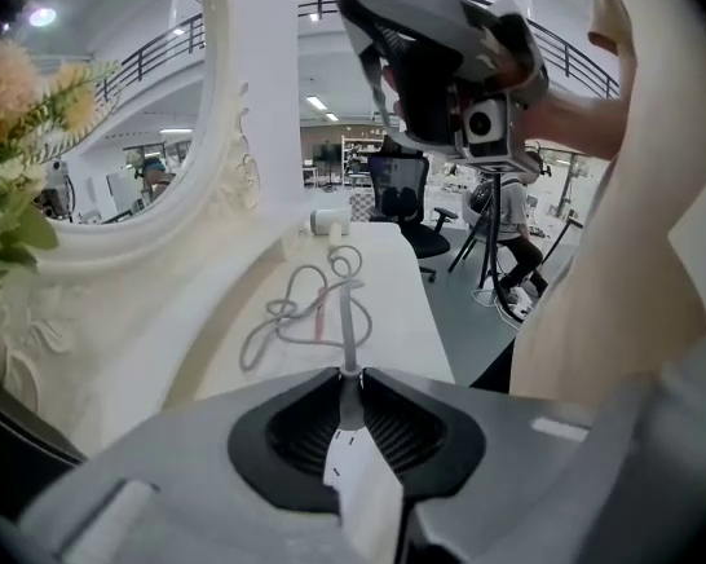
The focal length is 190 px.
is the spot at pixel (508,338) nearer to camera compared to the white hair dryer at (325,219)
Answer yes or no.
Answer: No
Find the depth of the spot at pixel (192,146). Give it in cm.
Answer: 26.0
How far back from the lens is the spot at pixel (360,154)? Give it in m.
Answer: 4.162
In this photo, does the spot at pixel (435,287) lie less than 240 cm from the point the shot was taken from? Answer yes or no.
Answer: Yes
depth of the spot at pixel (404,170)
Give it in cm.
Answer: 142.2
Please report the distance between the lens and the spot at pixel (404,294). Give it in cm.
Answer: 37.0
